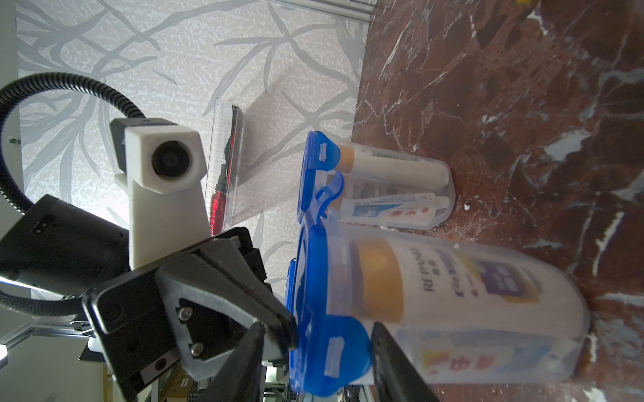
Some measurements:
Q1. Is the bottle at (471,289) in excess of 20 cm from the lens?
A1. No.

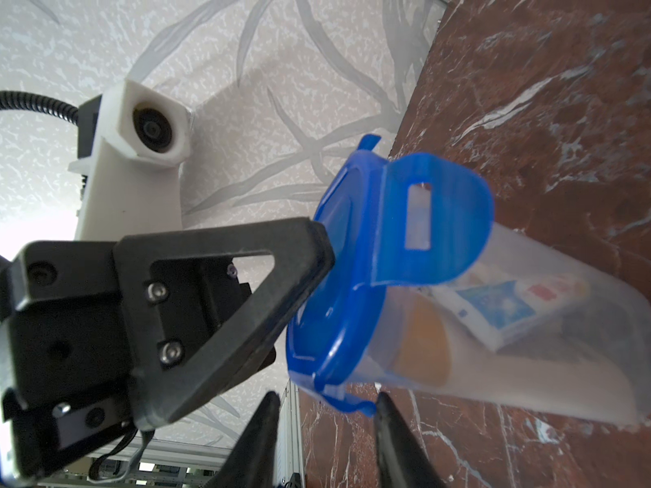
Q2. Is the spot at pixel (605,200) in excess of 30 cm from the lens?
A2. No.

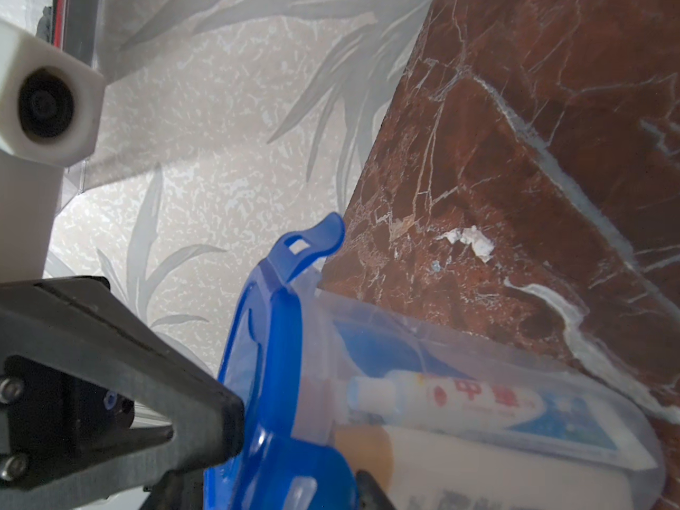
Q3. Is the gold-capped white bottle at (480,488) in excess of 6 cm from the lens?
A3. Yes.

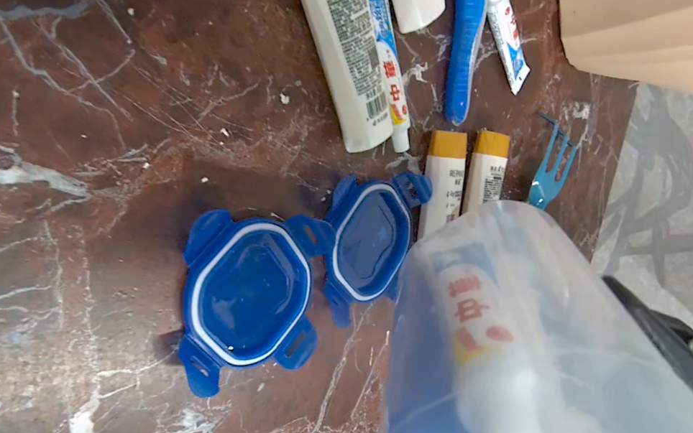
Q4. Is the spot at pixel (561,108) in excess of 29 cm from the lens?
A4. Yes.

